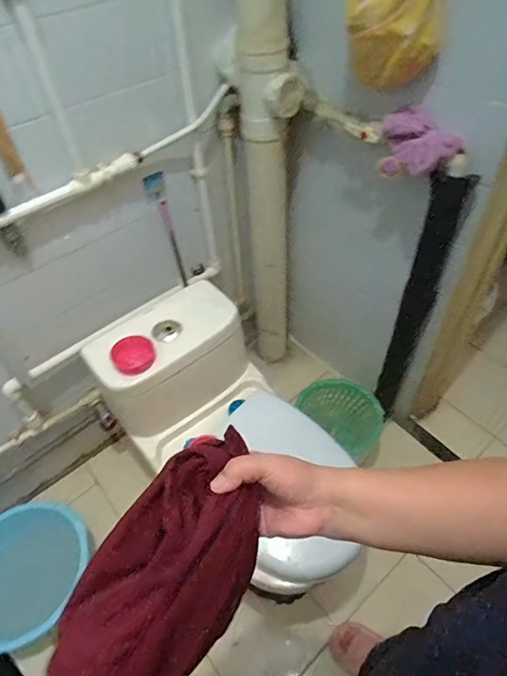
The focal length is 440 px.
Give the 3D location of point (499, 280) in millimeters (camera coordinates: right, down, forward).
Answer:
(787, -183, 1402)

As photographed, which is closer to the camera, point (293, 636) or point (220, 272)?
point (293, 636)

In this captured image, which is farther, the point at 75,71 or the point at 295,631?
the point at 295,631

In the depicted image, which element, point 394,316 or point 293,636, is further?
point 394,316

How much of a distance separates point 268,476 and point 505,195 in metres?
0.95

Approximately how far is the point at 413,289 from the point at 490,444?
0.58 meters

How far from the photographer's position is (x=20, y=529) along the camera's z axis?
119.2cm

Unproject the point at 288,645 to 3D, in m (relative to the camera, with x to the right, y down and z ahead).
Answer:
(0.091, 0.801, 1.141)

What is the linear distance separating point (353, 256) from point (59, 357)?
0.89 m

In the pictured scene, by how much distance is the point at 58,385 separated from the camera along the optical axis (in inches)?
51.38

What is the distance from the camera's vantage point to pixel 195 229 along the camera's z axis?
128.8cm

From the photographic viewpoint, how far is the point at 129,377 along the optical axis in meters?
0.93

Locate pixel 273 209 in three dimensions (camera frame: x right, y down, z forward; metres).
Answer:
(0.061, -0.381, 1.302)

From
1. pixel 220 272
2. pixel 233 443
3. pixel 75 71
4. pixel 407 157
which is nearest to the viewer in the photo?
pixel 233 443

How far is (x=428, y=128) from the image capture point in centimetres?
82.1

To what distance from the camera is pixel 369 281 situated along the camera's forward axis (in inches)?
56.43

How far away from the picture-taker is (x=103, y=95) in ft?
3.55

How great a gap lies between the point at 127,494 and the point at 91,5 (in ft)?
4.44

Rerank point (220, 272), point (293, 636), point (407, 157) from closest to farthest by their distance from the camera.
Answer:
point (407, 157) < point (293, 636) < point (220, 272)

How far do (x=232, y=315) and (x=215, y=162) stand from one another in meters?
0.42

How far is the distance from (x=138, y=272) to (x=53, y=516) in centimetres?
73.9

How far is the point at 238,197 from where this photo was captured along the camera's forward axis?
1.25 metres

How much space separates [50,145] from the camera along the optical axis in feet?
2.81
